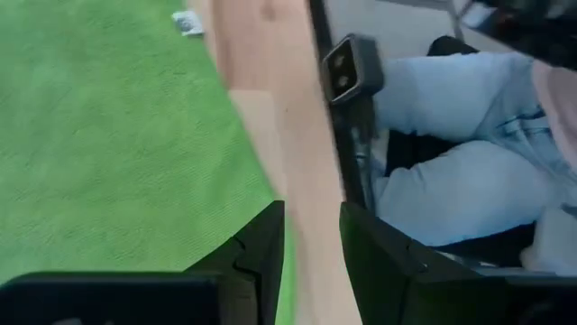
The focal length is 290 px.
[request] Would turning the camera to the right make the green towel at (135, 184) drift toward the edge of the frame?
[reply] yes
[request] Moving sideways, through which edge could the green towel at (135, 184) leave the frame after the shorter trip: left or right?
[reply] left
